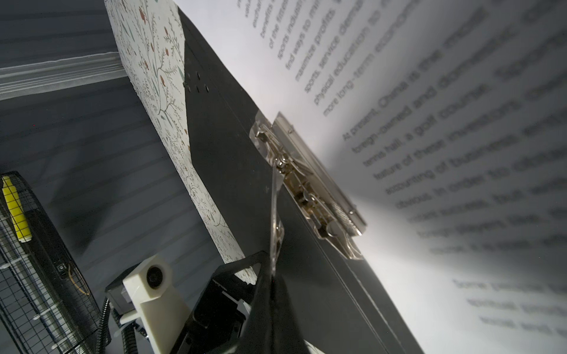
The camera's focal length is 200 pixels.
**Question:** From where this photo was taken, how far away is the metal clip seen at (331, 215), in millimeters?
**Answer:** 112 millimeters.

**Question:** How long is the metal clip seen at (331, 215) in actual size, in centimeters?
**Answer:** 10.1 centimeters.

